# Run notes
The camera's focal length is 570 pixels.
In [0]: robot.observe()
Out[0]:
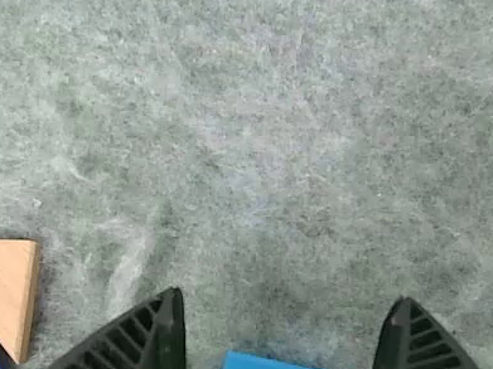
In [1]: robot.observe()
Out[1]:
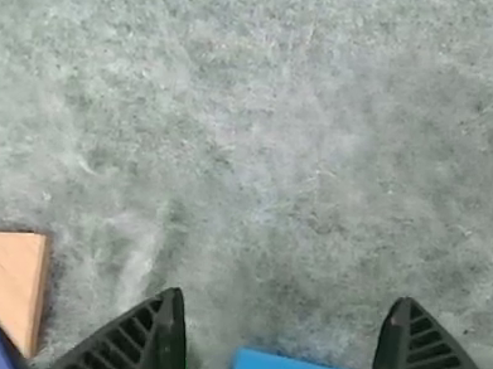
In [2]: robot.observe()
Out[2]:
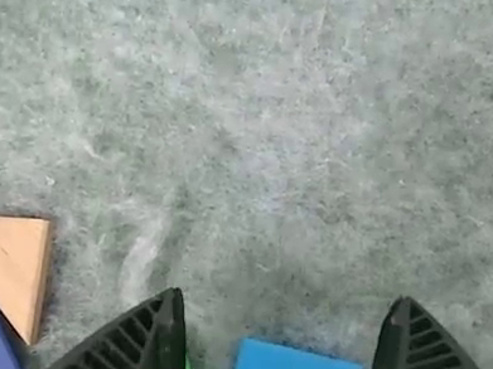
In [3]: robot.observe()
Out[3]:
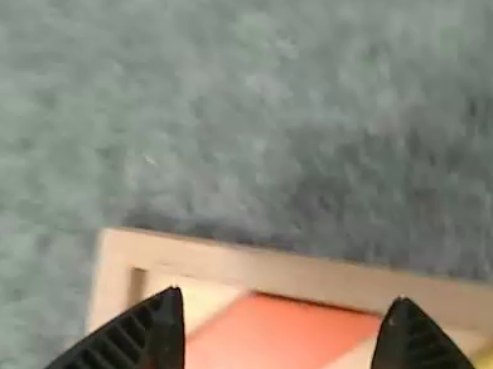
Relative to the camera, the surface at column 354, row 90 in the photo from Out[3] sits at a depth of 16.5 cm.
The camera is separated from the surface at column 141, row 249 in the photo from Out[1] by 18.1 cm.
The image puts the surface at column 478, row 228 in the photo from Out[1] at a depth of 19.5 cm.
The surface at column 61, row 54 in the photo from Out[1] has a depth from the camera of 19.6 cm.
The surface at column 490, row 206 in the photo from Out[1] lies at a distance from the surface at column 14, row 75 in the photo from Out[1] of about 16.6 cm.
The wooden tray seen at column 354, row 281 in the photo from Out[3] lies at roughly 15.8 cm from the camera.
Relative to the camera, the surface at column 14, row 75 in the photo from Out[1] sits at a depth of 19.2 cm.
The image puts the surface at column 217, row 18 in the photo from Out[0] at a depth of 21.0 cm.
